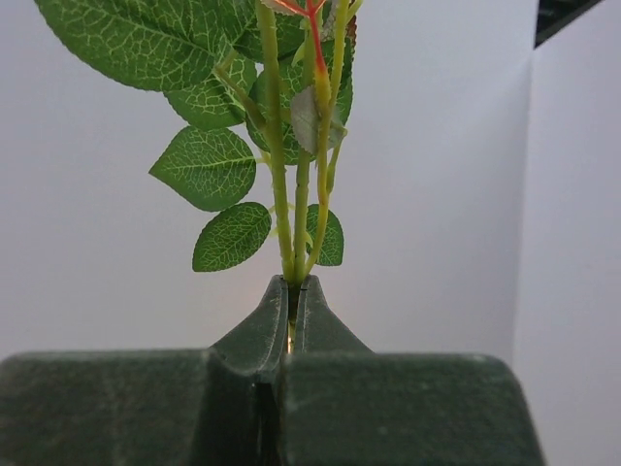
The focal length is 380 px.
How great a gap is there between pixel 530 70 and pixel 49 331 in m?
0.80

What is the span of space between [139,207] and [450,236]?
445 millimetres

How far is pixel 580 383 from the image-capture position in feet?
1.55

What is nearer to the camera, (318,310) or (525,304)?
(318,310)

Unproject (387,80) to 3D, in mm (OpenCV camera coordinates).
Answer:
(111, -231, 565)

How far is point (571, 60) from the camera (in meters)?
0.51

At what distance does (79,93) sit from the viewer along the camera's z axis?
1.581 feet

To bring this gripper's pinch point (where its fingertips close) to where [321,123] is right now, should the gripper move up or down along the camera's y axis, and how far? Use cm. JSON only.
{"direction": "up", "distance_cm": 5.2}

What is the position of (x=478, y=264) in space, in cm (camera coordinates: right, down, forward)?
(25.3, 4.5, 58.0)

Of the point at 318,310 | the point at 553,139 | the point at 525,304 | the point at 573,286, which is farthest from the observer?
the point at 525,304

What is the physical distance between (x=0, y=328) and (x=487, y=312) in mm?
672

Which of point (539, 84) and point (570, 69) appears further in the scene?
point (539, 84)

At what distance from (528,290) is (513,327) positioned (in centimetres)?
6.3

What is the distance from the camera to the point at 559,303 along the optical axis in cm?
51.1

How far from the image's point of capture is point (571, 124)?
50.6 centimetres

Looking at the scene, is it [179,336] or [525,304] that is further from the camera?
[525,304]

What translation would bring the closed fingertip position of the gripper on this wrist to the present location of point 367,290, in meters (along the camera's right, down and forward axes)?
(0.085, 0.062, 0.408)

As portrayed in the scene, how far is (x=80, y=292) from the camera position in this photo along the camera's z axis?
494mm

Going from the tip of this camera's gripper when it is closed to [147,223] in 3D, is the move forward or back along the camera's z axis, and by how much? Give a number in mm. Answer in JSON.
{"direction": "forward", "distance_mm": 352}

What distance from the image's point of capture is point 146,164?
1.621ft

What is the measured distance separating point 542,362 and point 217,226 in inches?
22.45

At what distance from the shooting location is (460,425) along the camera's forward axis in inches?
1.17

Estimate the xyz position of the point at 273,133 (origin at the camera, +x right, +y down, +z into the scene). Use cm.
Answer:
(-1.3, -3.2, 12.1)

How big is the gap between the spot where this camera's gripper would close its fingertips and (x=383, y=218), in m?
0.43

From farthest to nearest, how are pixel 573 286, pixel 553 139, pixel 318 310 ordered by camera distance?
pixel 553 139 → pixel 573 286 → pixel 318 310

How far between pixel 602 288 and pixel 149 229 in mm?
567

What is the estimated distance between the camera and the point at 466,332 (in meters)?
0.58
